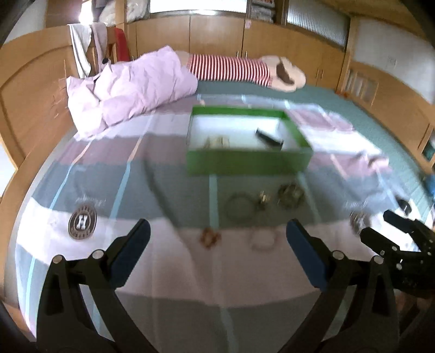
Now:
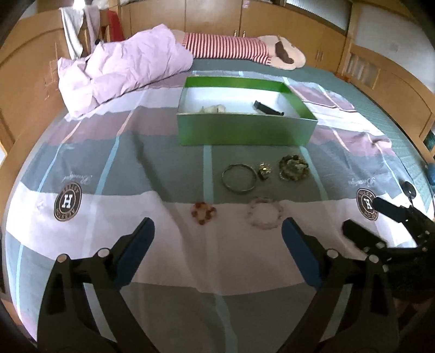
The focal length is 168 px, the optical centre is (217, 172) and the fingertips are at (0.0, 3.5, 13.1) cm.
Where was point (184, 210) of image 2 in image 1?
[193, 236]
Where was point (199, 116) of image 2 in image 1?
[205, 151]
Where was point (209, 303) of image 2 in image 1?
[215, 315]
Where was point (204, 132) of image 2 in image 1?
[210, 163]
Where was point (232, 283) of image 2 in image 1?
[236, 298]
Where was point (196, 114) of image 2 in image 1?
[203, 149]
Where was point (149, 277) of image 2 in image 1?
[162, 292]
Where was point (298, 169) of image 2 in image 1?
[294, 197]
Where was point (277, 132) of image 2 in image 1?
[276, 163]
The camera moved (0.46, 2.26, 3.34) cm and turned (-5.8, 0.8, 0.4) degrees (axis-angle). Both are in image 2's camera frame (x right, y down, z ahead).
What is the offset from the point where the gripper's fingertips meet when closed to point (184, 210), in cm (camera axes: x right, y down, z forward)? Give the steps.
In image 1: (193, 236)
Lens distortion: small
Corrected for the turn = (193, 236) rotated by (5.8, -0.8, -0.4) degrees = (192, 217)
Shift in x = 192 - 184 = 8 px, too small to triangulate
Depth by eye ≈ 22.9 cm
Right of the camera ≈ -4.7 cm
Down from the camera ≈ 5.5 cm
From the fingertips = (right, down, depth) - fingertips = (-4.7, 5.5, 22.9) - (0.0, 3.5, 13.1) = (-4.7, 2.0, 9.8) cm
Between the fingers? no
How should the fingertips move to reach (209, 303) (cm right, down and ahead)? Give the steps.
In image 1: (215, 315)
Lens distortion: too large to triangulate
Depth by eye ≈ 15.0 cm
Right of the camera ≈ -1.0 cm
Down from the camera ≈ 15.3 cm
From the fingertips = (right, down, depth) - fingertips = (-1.0, 15.3, 15.0) - (0.0, 3.5, 13.1) = (-1.0, 11.8, 1.9) cm
Between the fingers? no
